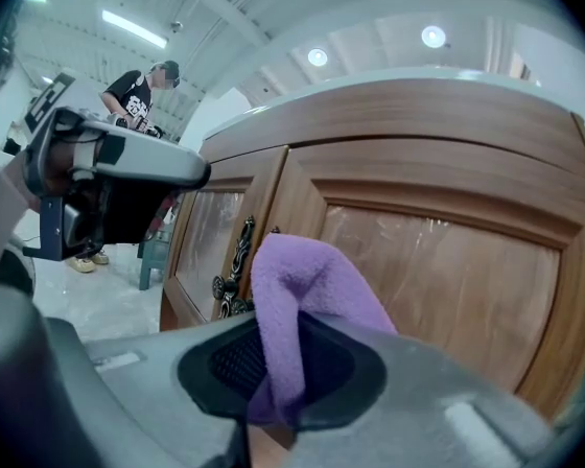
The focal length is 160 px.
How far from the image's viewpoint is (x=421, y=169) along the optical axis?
0.076m

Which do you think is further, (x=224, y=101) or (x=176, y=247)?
(x=224, y=101)

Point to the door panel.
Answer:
[444, 277]

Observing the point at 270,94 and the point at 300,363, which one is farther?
the point at 270,94

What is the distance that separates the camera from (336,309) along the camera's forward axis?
0.293ft

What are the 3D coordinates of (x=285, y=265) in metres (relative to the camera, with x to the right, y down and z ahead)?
(-0.004, 0.019, 0.091)

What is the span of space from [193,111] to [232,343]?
14.970 feet

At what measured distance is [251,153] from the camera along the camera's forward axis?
0.592ft

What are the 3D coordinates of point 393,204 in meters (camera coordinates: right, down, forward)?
(0.062, -0.018, 0.086)

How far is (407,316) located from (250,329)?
89mm

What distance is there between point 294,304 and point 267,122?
20.5cm

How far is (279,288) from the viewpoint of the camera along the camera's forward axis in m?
0.087

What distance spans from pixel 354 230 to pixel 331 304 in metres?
0.050

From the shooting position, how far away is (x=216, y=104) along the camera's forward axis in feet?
7.919

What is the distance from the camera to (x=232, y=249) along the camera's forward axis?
0.162 m

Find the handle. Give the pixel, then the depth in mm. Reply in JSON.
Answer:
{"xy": [236, 272], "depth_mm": 143}

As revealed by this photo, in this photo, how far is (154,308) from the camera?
63.1 centimetres

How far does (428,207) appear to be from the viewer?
74mm

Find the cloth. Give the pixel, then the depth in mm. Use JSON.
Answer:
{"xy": [302, 288], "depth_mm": 94}
